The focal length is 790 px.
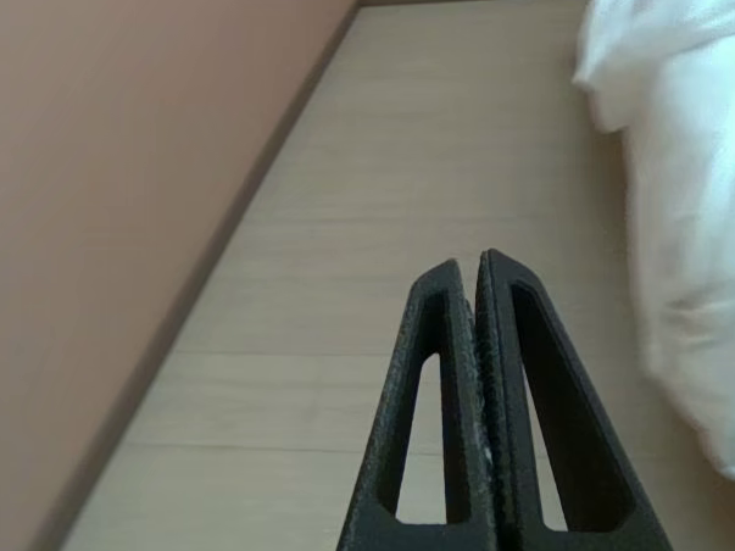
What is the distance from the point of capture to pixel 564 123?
1789mm

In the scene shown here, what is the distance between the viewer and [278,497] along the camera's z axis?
3.308 ft

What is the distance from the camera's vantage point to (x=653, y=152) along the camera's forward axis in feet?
2.05

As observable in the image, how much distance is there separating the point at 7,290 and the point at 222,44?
2.570 ft

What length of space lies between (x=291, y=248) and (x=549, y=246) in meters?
0.48

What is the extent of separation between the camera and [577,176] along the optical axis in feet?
5.22

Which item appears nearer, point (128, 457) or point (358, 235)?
point (128, 457)

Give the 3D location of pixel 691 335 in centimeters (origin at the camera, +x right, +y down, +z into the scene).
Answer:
(22.6, 4.2, 54.0)

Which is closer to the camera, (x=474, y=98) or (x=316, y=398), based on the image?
(x=316, y=398)

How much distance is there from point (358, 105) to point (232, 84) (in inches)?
19.76

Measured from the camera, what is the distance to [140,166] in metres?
1.24

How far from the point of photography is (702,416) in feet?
1.88

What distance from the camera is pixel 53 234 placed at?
1020 mm

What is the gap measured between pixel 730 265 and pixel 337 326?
33.94 inches

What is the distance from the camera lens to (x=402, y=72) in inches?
86.21

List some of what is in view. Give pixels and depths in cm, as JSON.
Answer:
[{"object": "floor", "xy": [302, 454], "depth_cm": 106.7}]

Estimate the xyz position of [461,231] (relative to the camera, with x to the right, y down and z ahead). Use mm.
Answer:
(177, -82, 1478)

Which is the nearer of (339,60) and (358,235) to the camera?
(358,235)
